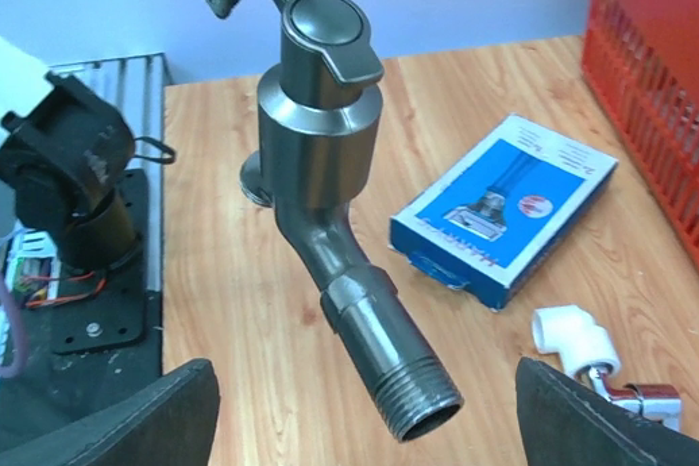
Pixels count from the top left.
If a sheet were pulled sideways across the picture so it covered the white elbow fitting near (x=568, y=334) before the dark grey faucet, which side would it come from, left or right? right
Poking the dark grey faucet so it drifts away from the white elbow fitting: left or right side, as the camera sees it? right
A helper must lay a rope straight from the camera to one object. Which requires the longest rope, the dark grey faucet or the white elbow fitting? the white elbow fitting
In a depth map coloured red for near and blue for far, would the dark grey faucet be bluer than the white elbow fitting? no
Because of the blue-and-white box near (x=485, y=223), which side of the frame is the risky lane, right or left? right
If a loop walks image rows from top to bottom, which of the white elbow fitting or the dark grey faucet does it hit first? the dark grey faucet
